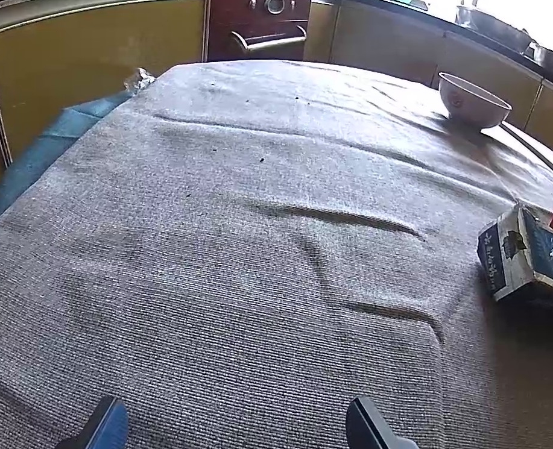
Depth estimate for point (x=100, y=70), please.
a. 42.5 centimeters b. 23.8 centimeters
a
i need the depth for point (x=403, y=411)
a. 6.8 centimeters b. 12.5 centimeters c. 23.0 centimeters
b
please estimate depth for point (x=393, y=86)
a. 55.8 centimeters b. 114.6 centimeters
a
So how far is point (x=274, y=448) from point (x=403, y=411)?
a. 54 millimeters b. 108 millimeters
a
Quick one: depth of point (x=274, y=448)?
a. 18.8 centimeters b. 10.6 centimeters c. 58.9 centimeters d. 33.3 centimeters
b
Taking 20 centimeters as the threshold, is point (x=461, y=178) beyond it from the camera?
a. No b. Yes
b
